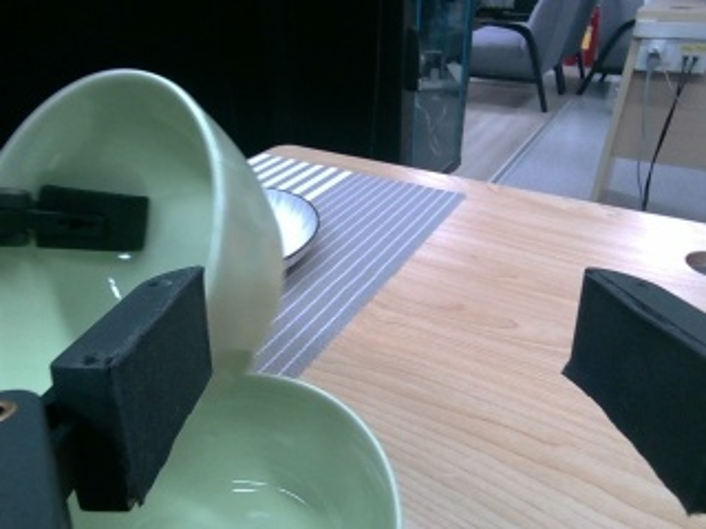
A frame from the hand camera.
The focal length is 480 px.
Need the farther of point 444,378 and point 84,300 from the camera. It would be point 444,378.
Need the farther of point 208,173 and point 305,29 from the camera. It would be point 305,29.
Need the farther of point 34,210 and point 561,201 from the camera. It would be point 561,201.
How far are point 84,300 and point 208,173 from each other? Around 75 millimetres.
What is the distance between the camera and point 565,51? The camera is 3041 millimetres from point 565,51.
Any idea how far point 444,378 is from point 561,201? Just about 310 millimetres.
